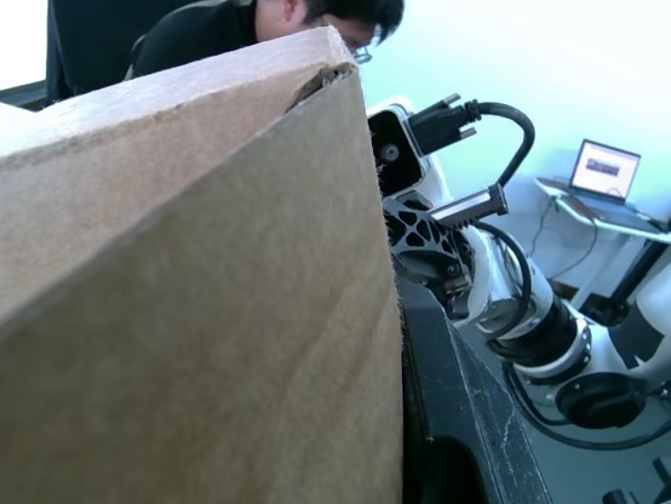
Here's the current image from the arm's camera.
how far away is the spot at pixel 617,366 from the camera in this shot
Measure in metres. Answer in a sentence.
The spot at pixel 617,366 has a depth from the camera of 0.354 m.
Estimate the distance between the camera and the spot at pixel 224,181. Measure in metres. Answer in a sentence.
Seen from the camera, the spot at pixel 224,181 lies at a depth of 0.050 m.
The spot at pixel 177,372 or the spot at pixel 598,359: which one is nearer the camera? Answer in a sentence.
Between the spot at pixel 598,359 and the spot at pixel 177,372, the nearer to the camera turns out to be the spot at pixel 177,372.
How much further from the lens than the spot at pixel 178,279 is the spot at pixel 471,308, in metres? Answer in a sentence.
From the camera, the spot at pixel 471,308 is more distant than the spot at pixel 178,279 by 0.182 m.
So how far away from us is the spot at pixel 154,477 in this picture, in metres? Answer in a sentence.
In this image, the depth of the spot at pixel 154,477 is roughly 0.042 m.
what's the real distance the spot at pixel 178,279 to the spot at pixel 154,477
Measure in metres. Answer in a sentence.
The distance from the spot at pixel 178,279 to the spot at pixel 154,477 is 0.018 m.
